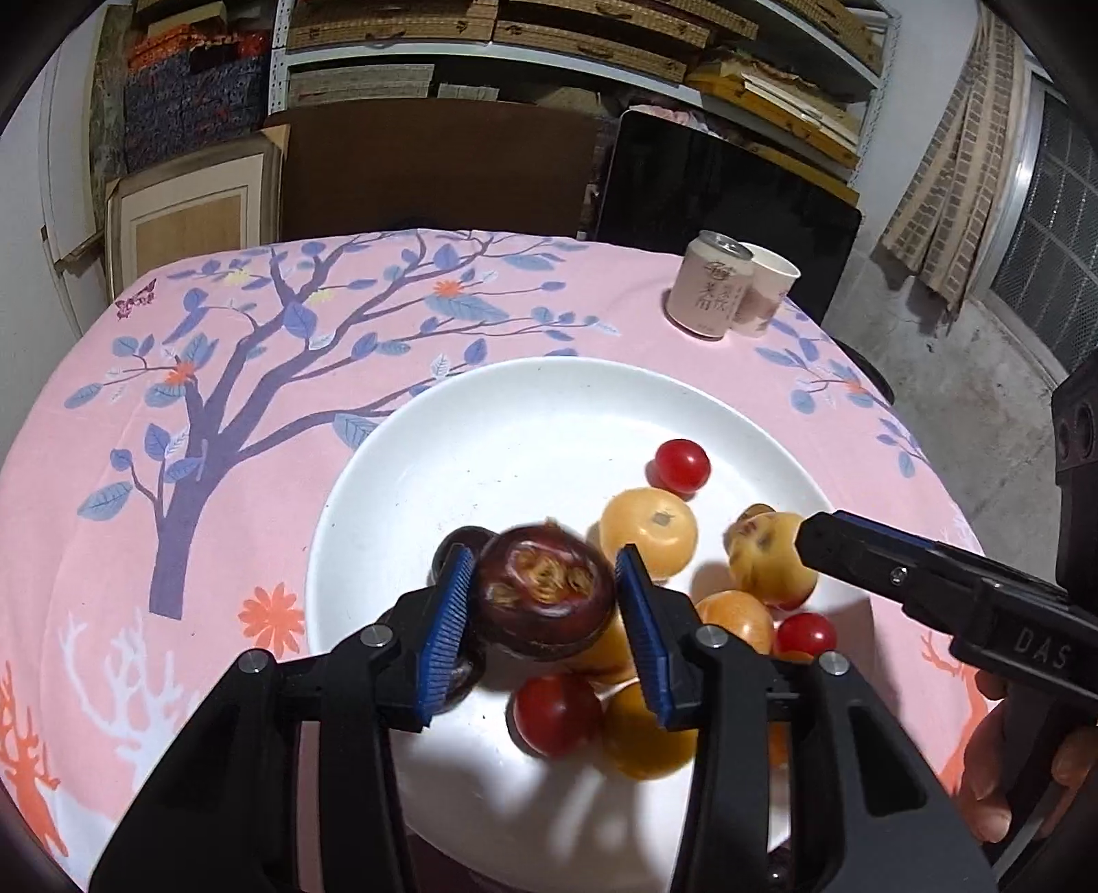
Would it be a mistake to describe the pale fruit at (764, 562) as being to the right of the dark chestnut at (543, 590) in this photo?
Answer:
no
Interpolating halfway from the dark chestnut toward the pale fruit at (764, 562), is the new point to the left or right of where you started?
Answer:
right
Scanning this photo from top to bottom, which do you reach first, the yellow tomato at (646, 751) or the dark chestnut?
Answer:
the dark chestnut
